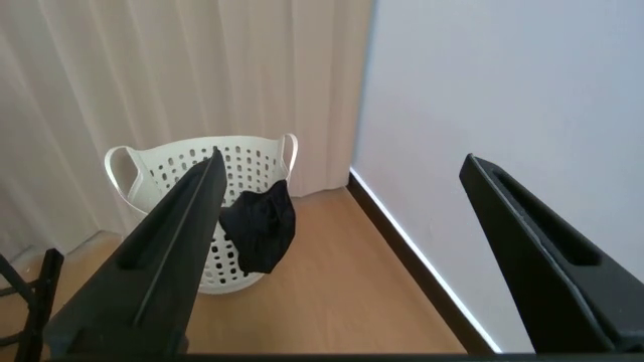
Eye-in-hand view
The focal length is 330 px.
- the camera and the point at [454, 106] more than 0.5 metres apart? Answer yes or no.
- Yes.
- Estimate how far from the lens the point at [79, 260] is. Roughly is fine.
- 1.01 metres.
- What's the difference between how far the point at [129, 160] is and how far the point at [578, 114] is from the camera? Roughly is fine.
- 0.35 metres.
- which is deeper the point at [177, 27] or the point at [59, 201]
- The point at [59, 201].
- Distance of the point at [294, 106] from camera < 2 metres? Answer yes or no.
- Yes.
